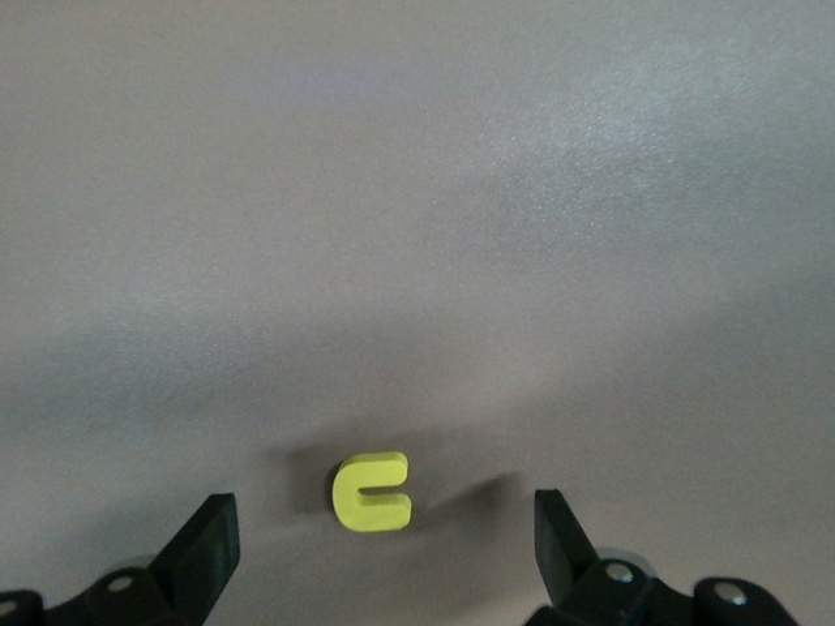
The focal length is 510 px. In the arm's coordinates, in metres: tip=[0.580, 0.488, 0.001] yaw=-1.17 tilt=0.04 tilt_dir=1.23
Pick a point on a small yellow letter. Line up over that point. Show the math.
Small yellow letter: pixel (386, 511)
Going straight down, the gripper lands at: (387, 498)
Error right in the picture ≈ 0.000 m
Error up in the picture ≈ -0.003 m
Picture right, in the arm's axes = (cos(yaw), sin(yaw)) = (cos(-1.17), sin(-1.17)) = (0.390, -0.921)
Picture up, in the arm's axes = (-sin(yaw), cos(yaw)) = (0.921, 0.390)
Move = error right · picture right + error up · picture up = 0.000 · (0.390, -0.921) + (-0.003) · (0.921, 0.390) = (-0.003, -0.001) m
New position = tip + move = (0.580, 0.488) + (-0.003, -0.001) = (0.577, 0.487) m
Distance to move = √((-0.003)² + (-0.001)²) = 0.003 m
Lined up to begin with (within 0.02 m)? 0.003 < 0.02, so yes
